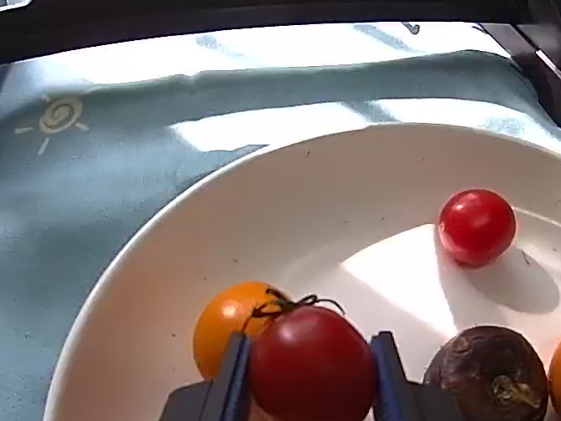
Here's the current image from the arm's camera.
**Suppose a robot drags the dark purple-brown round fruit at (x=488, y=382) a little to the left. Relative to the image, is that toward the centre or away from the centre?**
toward the centre

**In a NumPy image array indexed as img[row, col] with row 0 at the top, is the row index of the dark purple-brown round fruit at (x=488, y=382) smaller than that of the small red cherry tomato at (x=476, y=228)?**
no

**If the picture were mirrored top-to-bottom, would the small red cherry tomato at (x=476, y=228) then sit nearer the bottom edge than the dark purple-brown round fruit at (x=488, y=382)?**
yes

